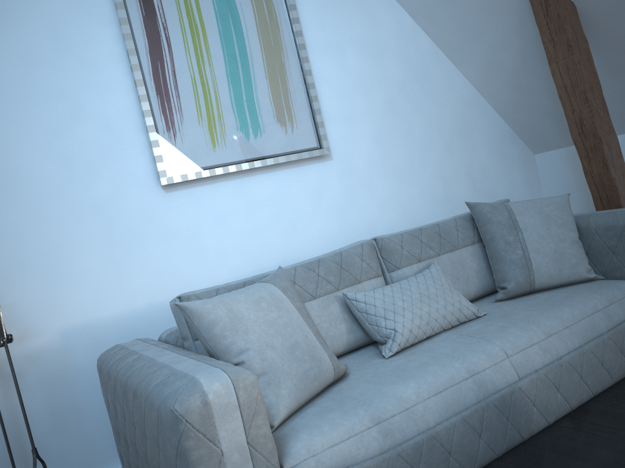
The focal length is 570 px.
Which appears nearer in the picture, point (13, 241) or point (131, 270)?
point (13, 241)

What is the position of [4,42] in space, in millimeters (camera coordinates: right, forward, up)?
(-1300, 2426, 810)

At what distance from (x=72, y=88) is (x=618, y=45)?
276cm

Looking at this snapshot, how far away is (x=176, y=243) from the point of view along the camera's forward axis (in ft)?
8.97

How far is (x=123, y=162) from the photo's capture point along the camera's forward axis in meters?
2.64

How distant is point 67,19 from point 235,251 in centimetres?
130

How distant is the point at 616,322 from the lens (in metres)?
2.35

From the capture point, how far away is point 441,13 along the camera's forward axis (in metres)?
3.45

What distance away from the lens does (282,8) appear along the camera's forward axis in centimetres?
309

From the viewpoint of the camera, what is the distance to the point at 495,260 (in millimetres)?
2679

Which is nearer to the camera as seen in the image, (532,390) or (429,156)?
(532,390)

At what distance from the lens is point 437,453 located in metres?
1.78

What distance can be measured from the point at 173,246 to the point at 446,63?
2164 millimetres

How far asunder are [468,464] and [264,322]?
803 mm

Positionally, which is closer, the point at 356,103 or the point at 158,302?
the point at 158,302

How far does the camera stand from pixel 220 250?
284cm

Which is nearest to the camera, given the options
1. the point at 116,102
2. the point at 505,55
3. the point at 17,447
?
the point at 17,447

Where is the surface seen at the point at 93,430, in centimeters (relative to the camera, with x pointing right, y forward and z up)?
(-95, 249, -85)

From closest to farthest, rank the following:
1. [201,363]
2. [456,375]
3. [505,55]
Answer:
[201,363] → [456,375] → [505,55]

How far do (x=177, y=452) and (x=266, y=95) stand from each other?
6.64 feet

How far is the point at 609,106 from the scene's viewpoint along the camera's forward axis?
11.2 ft

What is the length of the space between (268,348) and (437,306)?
2.68 feet

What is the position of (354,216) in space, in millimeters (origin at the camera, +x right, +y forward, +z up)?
(237, 3263, 101)
